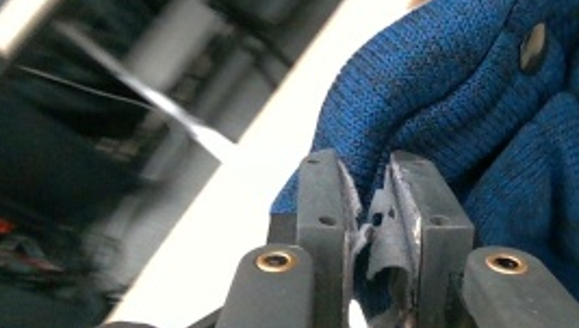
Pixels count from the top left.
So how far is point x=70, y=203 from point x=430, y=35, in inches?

76.7 inches

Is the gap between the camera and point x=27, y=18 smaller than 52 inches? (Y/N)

Y

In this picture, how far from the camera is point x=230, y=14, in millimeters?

1165 millimeters

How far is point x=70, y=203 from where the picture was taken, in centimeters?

184.0 centimeters

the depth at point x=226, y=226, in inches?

16.6 inches

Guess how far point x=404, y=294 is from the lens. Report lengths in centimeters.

8.1 centimeters

